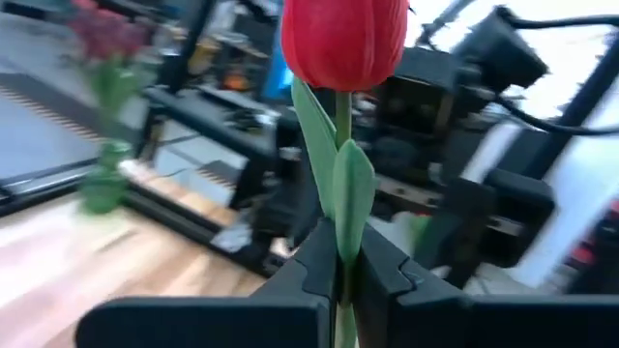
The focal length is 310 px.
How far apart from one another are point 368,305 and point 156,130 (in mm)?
1089

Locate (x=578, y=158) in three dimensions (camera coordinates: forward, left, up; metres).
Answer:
(3.470, -2.986, 0.212)

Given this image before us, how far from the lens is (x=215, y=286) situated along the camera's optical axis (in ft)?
1.808

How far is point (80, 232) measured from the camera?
521mm

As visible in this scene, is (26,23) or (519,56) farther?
(26,23)

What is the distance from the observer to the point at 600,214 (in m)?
3.357

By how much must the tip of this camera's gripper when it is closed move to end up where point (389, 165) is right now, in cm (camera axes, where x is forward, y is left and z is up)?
(11.4, -4.5, 2.7)

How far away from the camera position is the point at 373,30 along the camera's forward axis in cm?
8.6

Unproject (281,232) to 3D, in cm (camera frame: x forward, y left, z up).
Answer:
(59.2, 5.7, -10.5)

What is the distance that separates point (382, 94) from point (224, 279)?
0.487 m

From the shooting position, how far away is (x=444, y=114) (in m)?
0.207

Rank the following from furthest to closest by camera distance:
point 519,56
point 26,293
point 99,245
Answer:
point 99,245 → point 26,293 → point 519,56

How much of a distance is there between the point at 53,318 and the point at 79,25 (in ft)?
1.307

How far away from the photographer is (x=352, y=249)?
84 mm

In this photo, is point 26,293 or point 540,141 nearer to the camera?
point 26,293

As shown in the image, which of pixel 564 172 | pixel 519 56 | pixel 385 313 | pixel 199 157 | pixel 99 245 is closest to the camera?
pixel 385 313

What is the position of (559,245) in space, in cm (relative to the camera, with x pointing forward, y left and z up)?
(358.3, -285.9, -78.8)

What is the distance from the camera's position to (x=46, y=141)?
224.5cm

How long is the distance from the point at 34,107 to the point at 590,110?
3503 millimetres

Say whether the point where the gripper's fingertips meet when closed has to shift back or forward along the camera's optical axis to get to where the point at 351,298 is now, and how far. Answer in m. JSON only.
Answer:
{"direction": "back", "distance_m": 0.021}

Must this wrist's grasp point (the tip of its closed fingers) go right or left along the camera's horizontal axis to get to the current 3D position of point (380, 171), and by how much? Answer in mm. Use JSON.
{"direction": "right", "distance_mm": 39}

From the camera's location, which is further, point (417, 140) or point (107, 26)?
point (107, 26)

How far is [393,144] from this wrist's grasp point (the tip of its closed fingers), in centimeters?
13.1

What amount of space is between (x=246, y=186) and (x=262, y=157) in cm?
10.9

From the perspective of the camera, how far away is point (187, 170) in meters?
2.788

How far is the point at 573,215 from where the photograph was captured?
3499 mm

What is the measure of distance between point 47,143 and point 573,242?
512.0 centimetres
